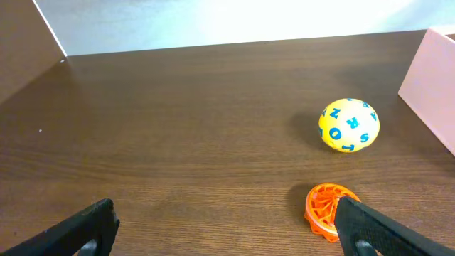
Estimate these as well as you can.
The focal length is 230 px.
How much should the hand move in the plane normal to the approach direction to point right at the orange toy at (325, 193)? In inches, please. 3.8 inches right and 3.3 inches down
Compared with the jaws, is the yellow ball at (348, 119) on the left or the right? right
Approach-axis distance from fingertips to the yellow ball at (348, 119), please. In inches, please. 6.4 inches
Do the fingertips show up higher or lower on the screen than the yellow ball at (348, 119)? lower
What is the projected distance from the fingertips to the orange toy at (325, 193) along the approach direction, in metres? 0.105 metres
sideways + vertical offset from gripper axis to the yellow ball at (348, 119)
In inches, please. 5.2 inches right and 1.2 inches down
